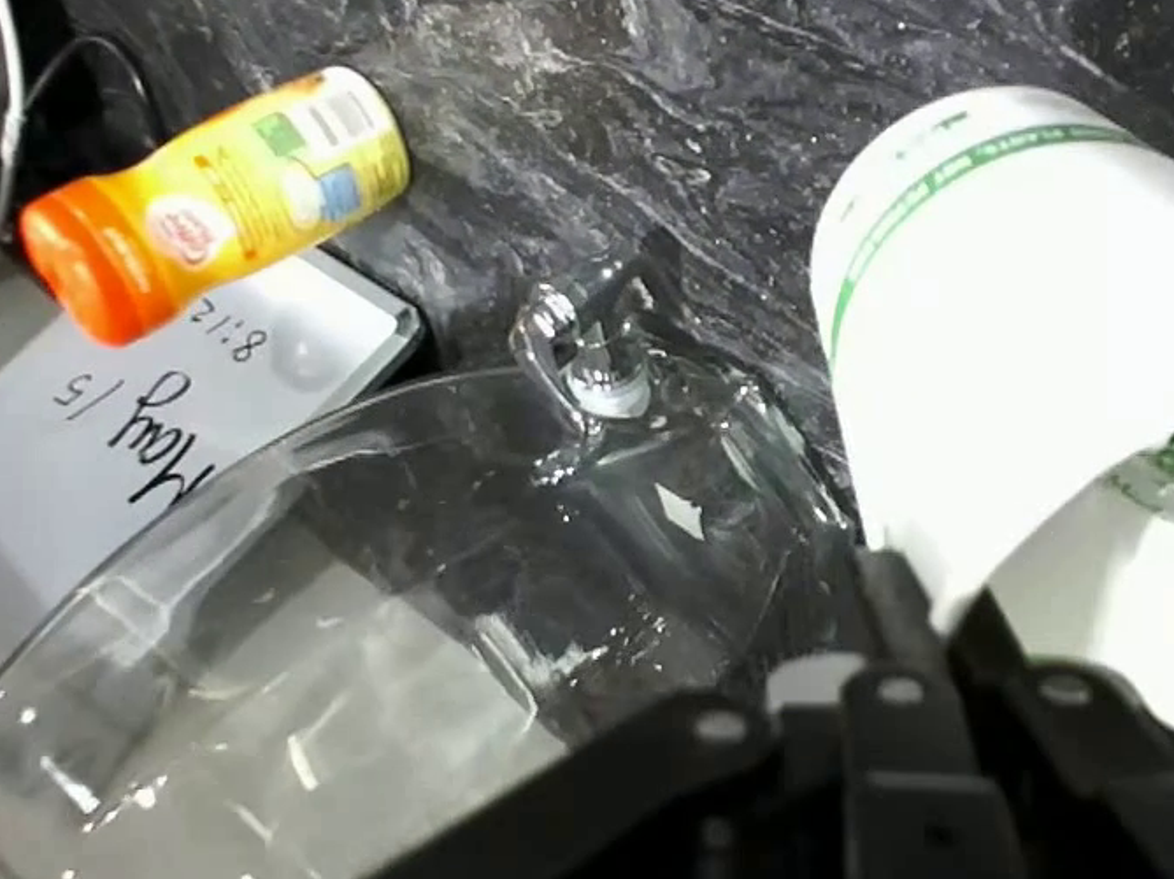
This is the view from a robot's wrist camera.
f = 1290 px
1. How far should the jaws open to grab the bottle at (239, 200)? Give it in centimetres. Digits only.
7.0
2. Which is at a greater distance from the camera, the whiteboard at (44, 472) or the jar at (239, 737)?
whiteboard
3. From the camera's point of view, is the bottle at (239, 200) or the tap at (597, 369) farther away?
bottle
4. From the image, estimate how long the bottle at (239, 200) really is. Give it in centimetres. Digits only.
17.7
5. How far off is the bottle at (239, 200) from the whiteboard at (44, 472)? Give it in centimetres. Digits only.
29.3
